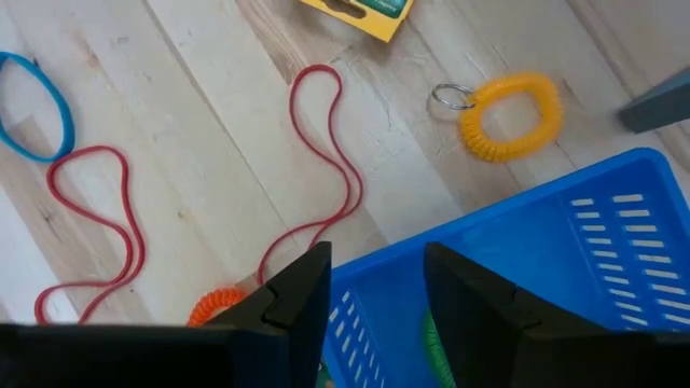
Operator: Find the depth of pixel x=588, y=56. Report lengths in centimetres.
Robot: 19.4
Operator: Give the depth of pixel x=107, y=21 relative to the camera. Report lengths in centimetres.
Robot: 20.9
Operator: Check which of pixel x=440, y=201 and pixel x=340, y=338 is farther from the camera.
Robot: pixel x=440, y=201
